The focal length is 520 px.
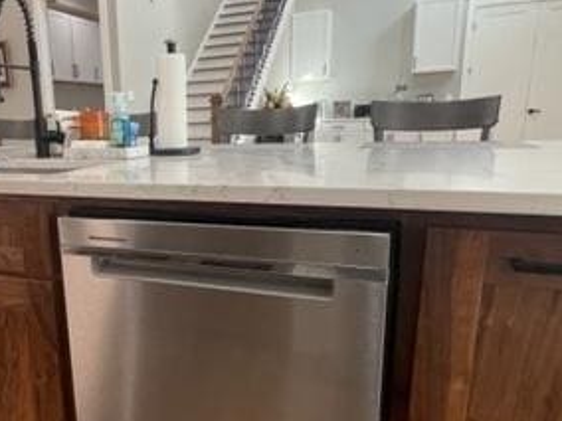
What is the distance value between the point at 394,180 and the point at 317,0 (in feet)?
22.4

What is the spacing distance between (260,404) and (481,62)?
6632 millimetres

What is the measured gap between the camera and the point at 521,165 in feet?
3.71

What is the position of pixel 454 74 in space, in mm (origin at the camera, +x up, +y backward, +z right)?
(1597, -6979, 1936)

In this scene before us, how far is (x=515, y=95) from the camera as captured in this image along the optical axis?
6.80 meters

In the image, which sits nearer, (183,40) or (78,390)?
(78,390)

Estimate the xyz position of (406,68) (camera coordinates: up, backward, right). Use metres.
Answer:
(1.74, -7.11, 1.43)

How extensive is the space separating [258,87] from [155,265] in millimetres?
5817

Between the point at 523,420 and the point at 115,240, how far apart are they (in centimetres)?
71

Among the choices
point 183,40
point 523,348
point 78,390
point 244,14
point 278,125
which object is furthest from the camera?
point 244,14

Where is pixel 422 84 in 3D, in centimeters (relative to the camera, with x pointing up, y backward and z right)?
(153, -713, 162)

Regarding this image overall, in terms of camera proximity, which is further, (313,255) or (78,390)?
(78,390)

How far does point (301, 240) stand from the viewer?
84 cm

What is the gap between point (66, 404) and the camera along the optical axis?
3.48 feet

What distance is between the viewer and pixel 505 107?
6844 mm

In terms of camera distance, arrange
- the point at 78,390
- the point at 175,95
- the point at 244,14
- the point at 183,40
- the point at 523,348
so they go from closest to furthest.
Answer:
the point at 523,348 → the point at 78,390 → the point at 175,95 → the point at 183,40 → the point at 244,14

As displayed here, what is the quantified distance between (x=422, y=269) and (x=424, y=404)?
0.22 metres

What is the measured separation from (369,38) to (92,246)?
263 inches

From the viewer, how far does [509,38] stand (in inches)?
263

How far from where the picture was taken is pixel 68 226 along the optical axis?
0.95 m

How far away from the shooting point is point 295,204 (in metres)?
0.85

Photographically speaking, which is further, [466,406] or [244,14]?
[244,14]

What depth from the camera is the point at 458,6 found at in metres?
6.71
